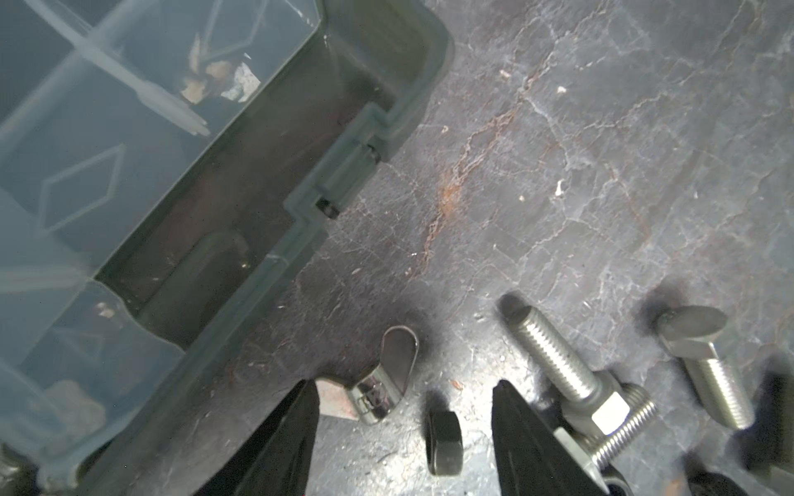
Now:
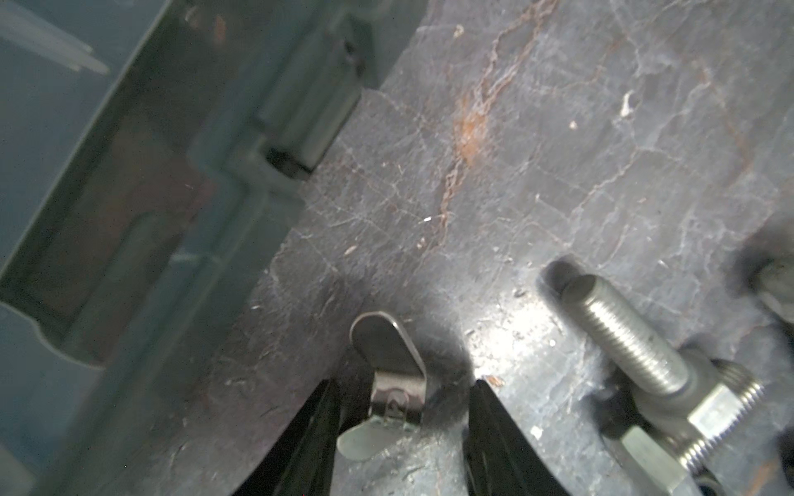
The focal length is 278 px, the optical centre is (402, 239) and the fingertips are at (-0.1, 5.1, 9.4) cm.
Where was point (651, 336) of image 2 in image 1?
[568, 354]
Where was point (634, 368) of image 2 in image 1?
[558, 378]
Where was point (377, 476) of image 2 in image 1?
[358, 457]
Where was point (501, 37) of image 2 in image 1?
[473, 136]
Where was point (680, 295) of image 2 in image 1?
[600, 330]
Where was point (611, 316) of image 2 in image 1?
[540, 335]
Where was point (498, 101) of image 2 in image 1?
[469, 177]
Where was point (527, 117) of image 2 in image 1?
[489, 189]
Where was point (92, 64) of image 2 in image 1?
[203, 131]
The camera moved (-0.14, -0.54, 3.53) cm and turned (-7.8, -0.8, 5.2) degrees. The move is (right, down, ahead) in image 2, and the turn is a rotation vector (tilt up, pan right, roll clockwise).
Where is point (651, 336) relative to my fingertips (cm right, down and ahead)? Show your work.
In image 1: (568, 354)
Lens distortion: small
Corrected for the turn = (568, 354) rotated by (7.8, 0.8, -5.2) degrees = (574, 298)
Shift in x = 574 - 651 = -77 px
Pixels from centre = 574 - 402 = 172 px
Depth = (focal length · move right - pixels from centre · move ahead) / shift = (278 · (-0.14) - 172 · 3.53) / (-77) = (-38.92 - 607.16) / (-77) = -646.08 / (-77) = 8.4 cm
Right of the camera ≈ 7.5 cm
Down from the camera ≈ 2.7 cm
From the fingertips = (right, down, depth) - fingertips = (7.5, 2.7, 8.4) - (-0.1, 5.1, 9.4) = (7.6, -2.4, -1.0) cm
If I closed now, would that point be between the fingertips? no
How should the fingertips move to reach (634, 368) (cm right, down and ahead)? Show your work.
In image 1: (558, 378)
Lens distortion: small
Corrected for the turn = (558, 378) rotated by (7.8, 0.8, -5.2) degrees = (565, 321)
Shift in x = 565 - 634 = -69 px
Pixels from centre = 565 - 402 = 163 px
Depth = (focal length · move right - pixels from centre · move ahead) / shift = (278 · (-0.14) - 163 · 3.53) / (-69) = (-38.92 - 575.39) / (-69) = -614.31 / (-69) = 8.9 cm
Right of the camera ≈ 7.5 cm
Down from the camera ≈ 3.9 cm
From the fingertips = (right, down, depth) - fingertips = (7.5, 3.9, 8.9) - (-0.1, 5.1, 9.4) = (7.6, -1.2, -0.5) cm
If I closed now, would that point be between the fingertips? no
